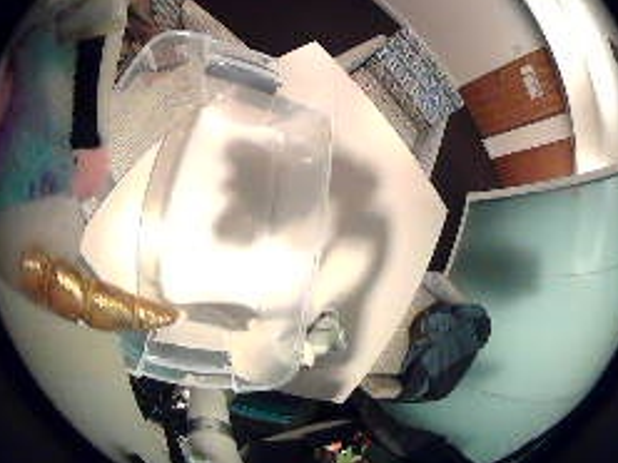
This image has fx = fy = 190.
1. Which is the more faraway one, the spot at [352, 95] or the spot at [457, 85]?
the spot at [457, 85]
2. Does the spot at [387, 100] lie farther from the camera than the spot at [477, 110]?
no
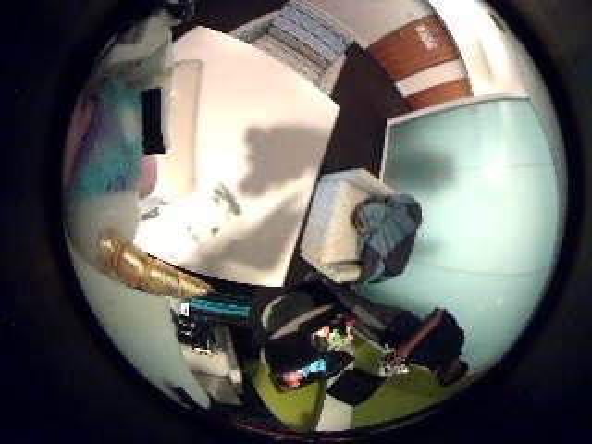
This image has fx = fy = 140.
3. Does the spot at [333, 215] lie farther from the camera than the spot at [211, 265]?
yes
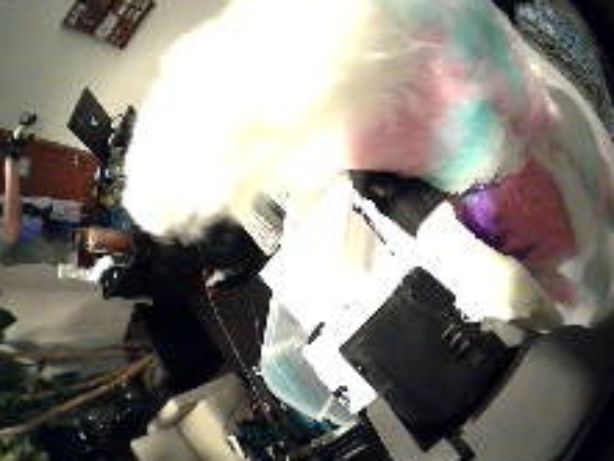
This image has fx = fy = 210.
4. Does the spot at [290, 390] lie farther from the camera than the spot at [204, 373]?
no
